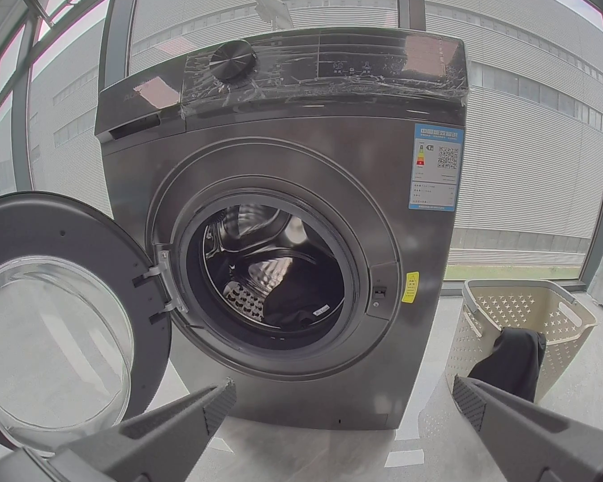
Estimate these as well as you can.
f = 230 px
**Which would the camera see as farther away: the spot at <519, 365> or the cream plastic laundry basket near <528, 302>?
1) the cream plastic laundry basket near <528, 302>
2) the spot at <519, 365>**
1) the cream plastic laundry basket near <528, 302>

**Quick one: depth of the spot at <138, 381>?
1) 0.163 metres
2) 0.239 metres
3) 0.350 metres**
3) 0.350 metres

**quick q: the spot at <300, 398> under 1 metre from the cam?
1) No
2) Yes**
2) Yes

**Depth of the limp black garment near <512, 361> from the viewer?
1) 0.875 metres
2) 0.184 metres
3) 0.310 metres
4) 0.520 metres**
3) 0.310 metres

**how far the grey metal front-loading washing machine near <287, 164> from the cream plastic laundry basket near <528, 302>
1) 0.832 metres
2) 1.362 metres
3) 0.509 metres
4) 2.229 metres**
1) 0.832 metres

